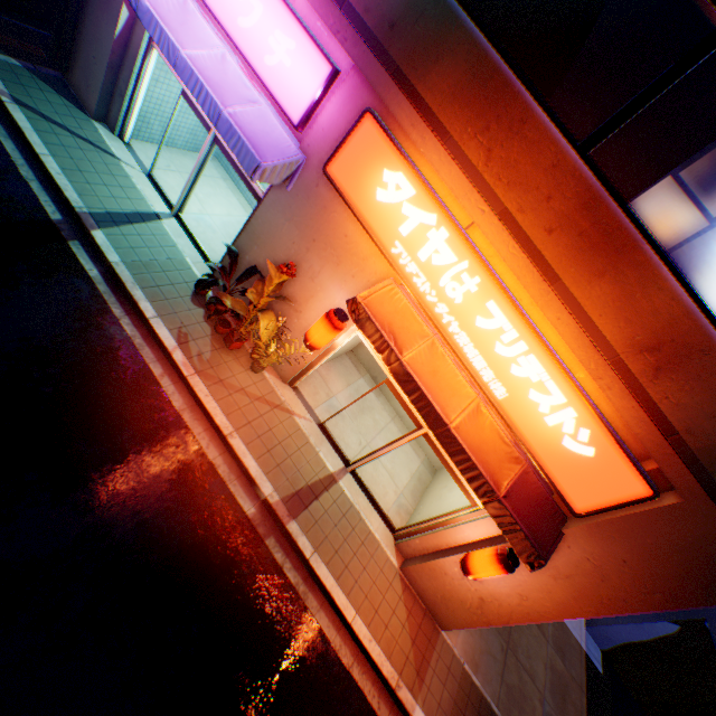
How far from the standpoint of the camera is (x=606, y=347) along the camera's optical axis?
4.79m

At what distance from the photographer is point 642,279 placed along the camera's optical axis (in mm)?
4395

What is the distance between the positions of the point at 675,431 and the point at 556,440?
1414mm

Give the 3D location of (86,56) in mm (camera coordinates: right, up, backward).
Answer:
(-6216, 6909, -8203)

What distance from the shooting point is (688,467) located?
4715 millimetres

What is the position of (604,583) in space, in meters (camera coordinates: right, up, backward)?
(3.94, -3.60, -5.72)

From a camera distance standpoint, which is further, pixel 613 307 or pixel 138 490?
pixel 138 490

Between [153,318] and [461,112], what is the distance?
21.0 feet

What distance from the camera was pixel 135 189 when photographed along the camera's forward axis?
8500 millimetres

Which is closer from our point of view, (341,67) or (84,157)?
(341,67)

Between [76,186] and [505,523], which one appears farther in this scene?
[76,186]

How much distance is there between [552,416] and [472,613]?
4.67 meters

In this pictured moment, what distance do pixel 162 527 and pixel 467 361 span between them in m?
5.49

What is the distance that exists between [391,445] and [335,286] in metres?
3.48

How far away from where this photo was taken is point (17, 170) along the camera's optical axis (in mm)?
7000

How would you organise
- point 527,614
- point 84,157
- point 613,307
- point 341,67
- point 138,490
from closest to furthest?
point 613,307
point 138,490
point 341,67
point 527,614
point 84,157

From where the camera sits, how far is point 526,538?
554cm

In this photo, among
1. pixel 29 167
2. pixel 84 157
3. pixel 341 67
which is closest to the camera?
pixel 341 67

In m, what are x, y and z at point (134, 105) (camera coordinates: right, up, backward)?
(-5.29, 5.98, -8.48)

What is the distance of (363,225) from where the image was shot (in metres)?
6.10

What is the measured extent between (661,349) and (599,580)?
3.88 meters

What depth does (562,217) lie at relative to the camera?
4.62 meters

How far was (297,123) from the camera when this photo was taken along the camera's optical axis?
6.18m
